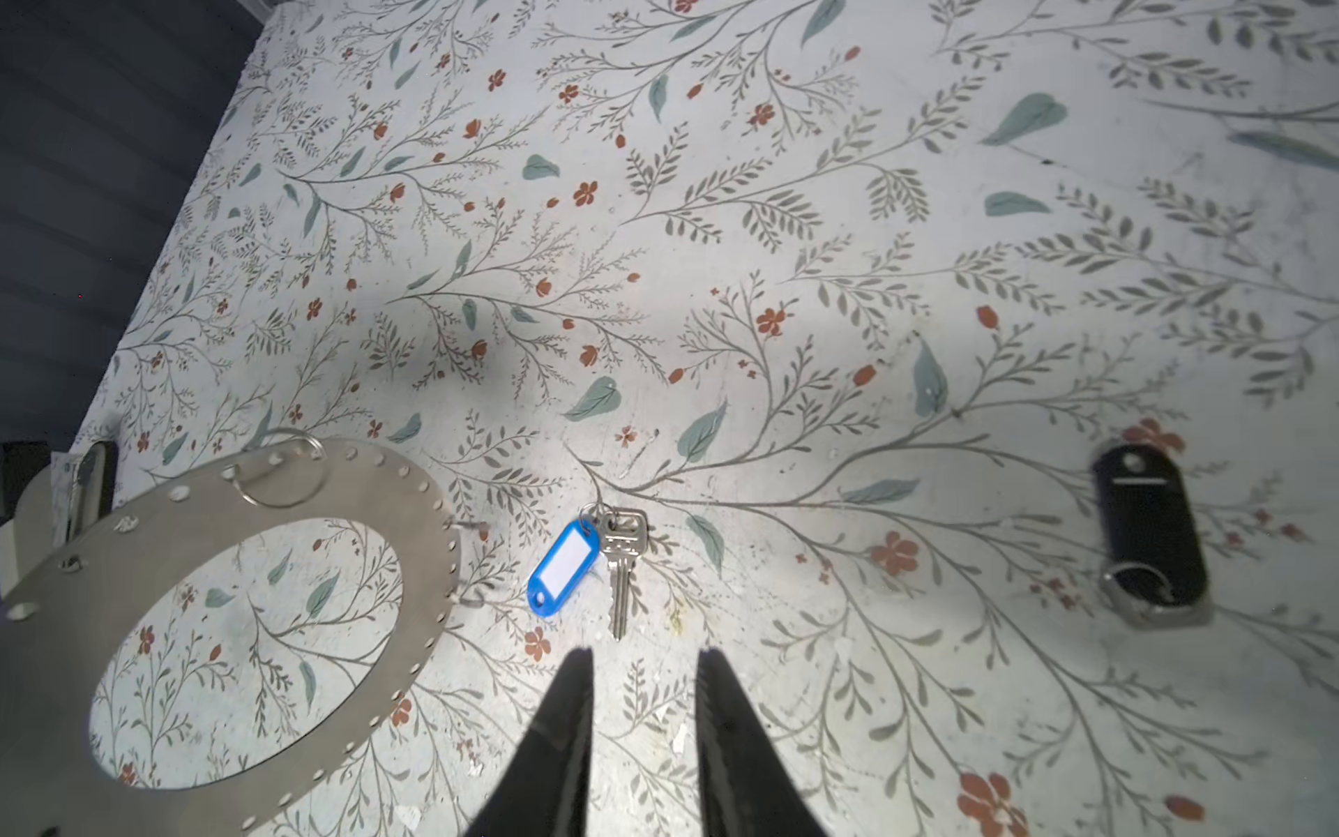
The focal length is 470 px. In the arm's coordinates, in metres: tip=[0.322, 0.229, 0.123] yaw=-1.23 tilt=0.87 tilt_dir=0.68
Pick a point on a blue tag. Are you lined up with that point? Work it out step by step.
Blue tag: at (574, 553)
Spot straight below the gripper: (740, 628)
Offset right in the picture ≈ -0.078 m
Offset up in the picture ≈ 0.030 m
Picture right, in the arm's axes = (cos(yaw), sin(yaw)) = (cos(-1.23), sin(-1.23)) = (0.334, -0.942)
Picture up, in the arm's axes = (-sin(yaw), cos(yaw)) = (0.942, 0.334)
Move = offset right × picture right + offset up × picture up = -0.078 × (0.334, -0.942) + 0.030 × (0.942, 0.334) = (0.002, 0.083) m
Goal = tip + move = (0.322, 0.229) + (0.002, 0.083) = (0.324, 0.312) m
Distance to move = √(0.002² + 0.083²) = 0.083 m
Lined up (within 0.02 m)? 0.083 ≥ 0.02, so no
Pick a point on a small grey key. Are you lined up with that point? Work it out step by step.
Small grey key: at (621, 527)
Spot straight below the gripper: (740, 628)
Offset right in the picture ≈ -0.054 m
Offset up in the picture ≈ 0.040 m
Picture right, in the arm's axes = (cos(yaw), sin(yaw)) = (cos(-1.23), sin(-1.23)) = (0.334, -0.942)
Picture up, in the arm's axes = (-sin(yaw), cos(yaw)) = (0.942, 0.334)
Move = offset right × picture right + offset up × picture up = -0.054 × (0.334, -0.942) + 0.040 × (0.942, 0.334) = (0.020, 0.064) m
Goal = tip + move = (0.322, 0.229) + (0.020, 0.064) = (0.342, 0.293) m
Distance to move = √(0.020² + 0.064²) = 0.067 m
Lined up (within 0.02 m)? 0.067 ≥ 0.02, so no
